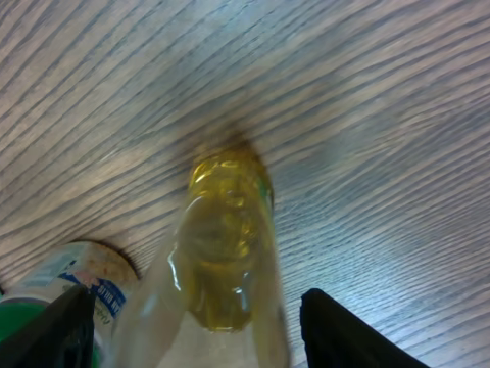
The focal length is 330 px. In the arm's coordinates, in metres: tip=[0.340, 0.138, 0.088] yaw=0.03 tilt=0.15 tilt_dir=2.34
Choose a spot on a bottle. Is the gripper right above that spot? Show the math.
Bottle: pixel (207, 256)
Going straight down, the gripper lands at: (222, 203)
Gap right in the picture ≈ -0.007 m
Gap up in the picture ≈ -0.027 m
Picture right, in the arm's axes = (cos(yaw), sin(yaw)) = (cos(0.03), sin(0.03)) = (1.000, 0.030)
Picture up, in the arm's axes = (-sin(yaw), cos(yaw)) = (-0.030, 1.000)
Move = gap right × picture right + gap up × picture up = -0.007 × (1.000, 0.030) + (-0.027) × (-0.030, 1.000) = (-0.006, -0.027) m
Goal = tip + move = (0.340, 0.138) + (-0.006, -0.027) = (0.334, 0.111) m
Length of the move = √((-0.006)² + (-0.027)²) = 0.028 m
Lined up (within 0.02 m)? 0.028 ≥ 0.02, so no
